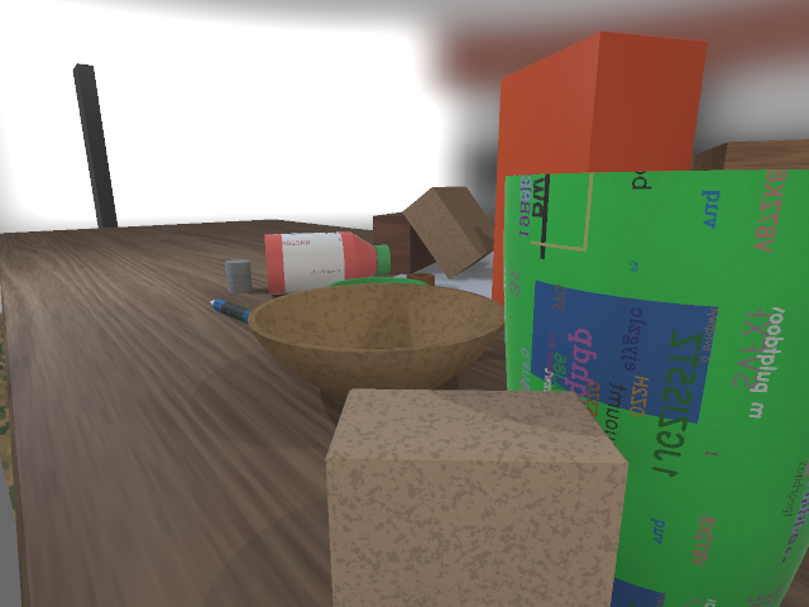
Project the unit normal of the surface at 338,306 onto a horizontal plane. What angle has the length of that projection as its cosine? Approximately 35°.
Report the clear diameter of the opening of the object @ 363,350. Approximately 12.8 centimetres.
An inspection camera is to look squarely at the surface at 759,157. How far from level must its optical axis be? Approximately 0°.
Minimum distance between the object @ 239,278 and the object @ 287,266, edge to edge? Approximately 1.8 centimetres.
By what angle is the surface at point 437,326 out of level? Approximately 46°.
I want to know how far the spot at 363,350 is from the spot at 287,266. Approximately 25.9 centimetres.
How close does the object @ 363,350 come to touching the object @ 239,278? Approximately 19.1 centimetres.
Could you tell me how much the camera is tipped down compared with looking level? Approximately 14°.
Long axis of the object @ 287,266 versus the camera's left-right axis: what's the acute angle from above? Approximately 15°.
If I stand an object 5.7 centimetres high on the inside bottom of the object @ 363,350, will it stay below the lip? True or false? False.
